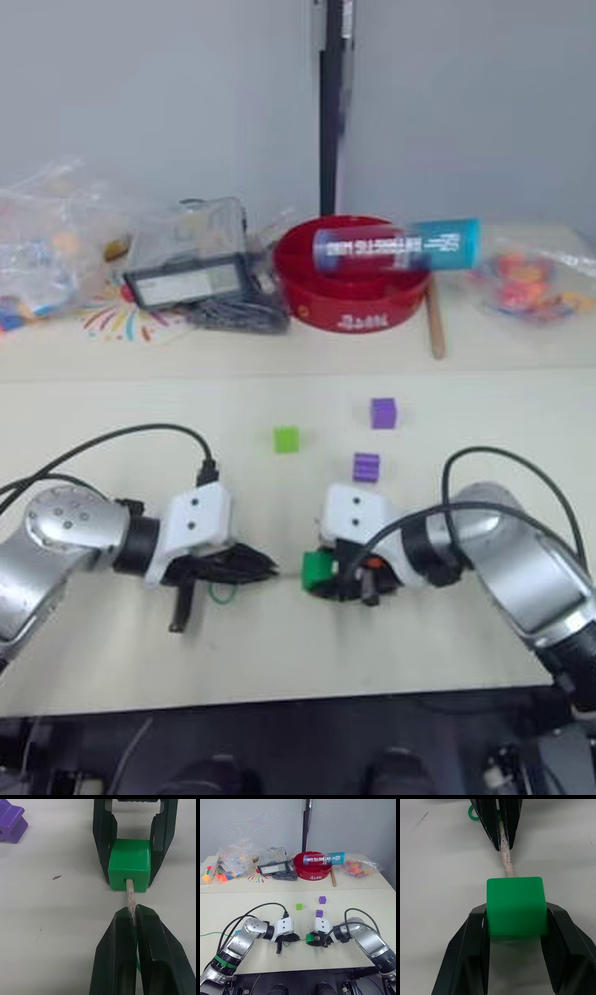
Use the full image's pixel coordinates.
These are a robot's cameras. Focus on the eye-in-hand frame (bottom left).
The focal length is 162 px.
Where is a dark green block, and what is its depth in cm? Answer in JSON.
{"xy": [129, 864], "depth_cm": 10.7}
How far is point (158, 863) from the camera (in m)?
0.12
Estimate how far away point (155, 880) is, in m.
0.13
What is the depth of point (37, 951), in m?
0.10
